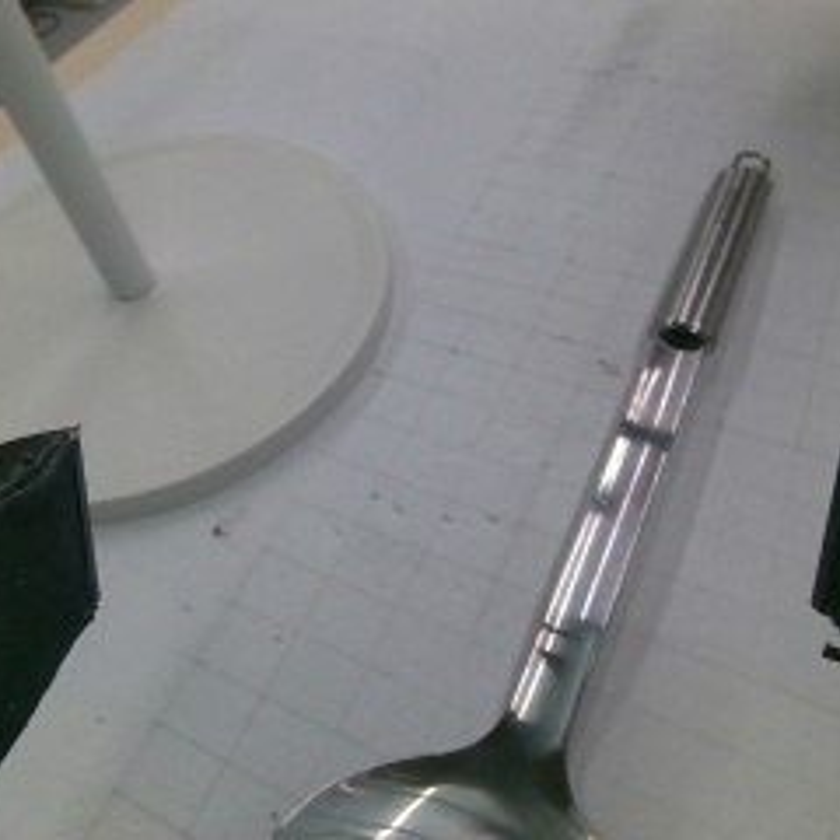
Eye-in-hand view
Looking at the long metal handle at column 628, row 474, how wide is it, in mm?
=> about 20 mm
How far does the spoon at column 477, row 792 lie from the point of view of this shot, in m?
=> about 0.190 m
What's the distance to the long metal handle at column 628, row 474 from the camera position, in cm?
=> about 24.3 cm
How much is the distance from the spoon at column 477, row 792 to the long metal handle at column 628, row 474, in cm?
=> about 10.8 cm
